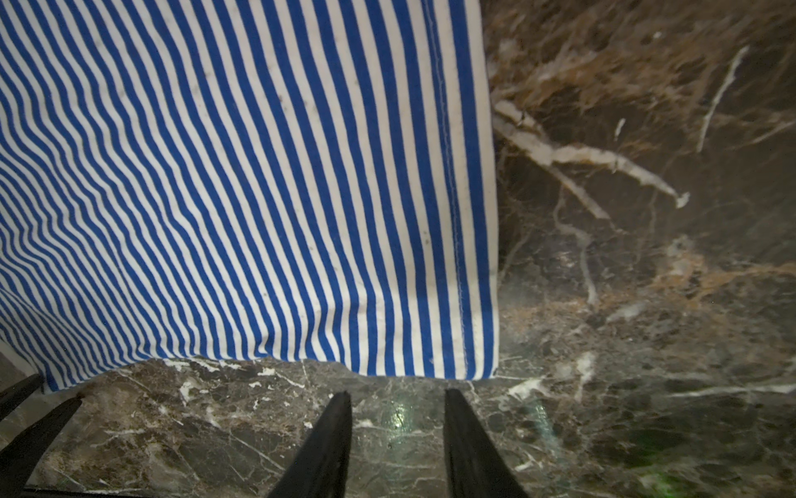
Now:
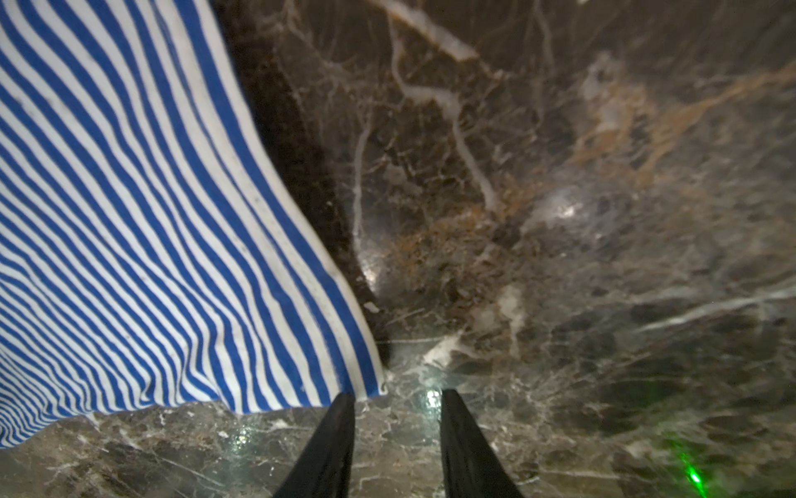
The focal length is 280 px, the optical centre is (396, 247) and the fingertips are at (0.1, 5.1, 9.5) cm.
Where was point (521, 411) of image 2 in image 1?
[570, 440]
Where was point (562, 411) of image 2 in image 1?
[600, 444]
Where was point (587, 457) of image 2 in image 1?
[609, 482]
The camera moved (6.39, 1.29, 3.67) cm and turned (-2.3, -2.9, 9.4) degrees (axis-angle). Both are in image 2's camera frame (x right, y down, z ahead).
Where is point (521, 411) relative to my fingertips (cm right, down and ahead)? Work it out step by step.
Same point in image 1: (570, 440)
Lens distortion: small
With the camera's turn undone = (570, 440) rotated by (2.3, 2.9, -9.4) degrees = (615, 398)
Shift in x = 615 - 521 = 94 px
Pixels from centre = 615 - 396 = 219 px
Depth = (focal length × move right - pixels from centre × move ahead) / shift = (280 × 6.39 - 219 × 3.67) / 94 = (1789.2 - 803.73) / 94 = 985.47 / 94 = 10.5 cm
Right of the camera ≈ 4.7 cm
Down from the camera ≈ 5.8 cm
Offset = (right, down, depth) - fingertips = (4.7, 5.8, 10.5) - (0.1, 5.1, 9.5) = (4.6, 0.7, 1.0) cm
Between the fingers? maybe
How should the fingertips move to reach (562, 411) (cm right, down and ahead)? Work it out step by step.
Same point in image 1: (600, 444)
Lens distortion: small
With the camera's turn undone = (600, 444) rotated by (2.3, 2.9, -9.4) degrees = (647, 398)
Shift in x = 647 - 562 = 85 px
Pixels from centre = 647 - 396 = 251 px
Depth = (focal length × move right - pixels from centre × move ahead) / shift = (280 × 6.39 - 251 × 3.67) / 85 = (1789.2 - 921.17) / 85 = 868.03 / 85 = 10.2 cm
Right of the camera ≈ 6.1 cm
Down from the camera ≈ 5.6 cm
Offset = (right, down, depth) - fingertips = (6.1, 5.6, 10.2) - (0.1, 5.1, 9.5) = (6.0, 0.5, 0.7) cm
Between the fingers? no
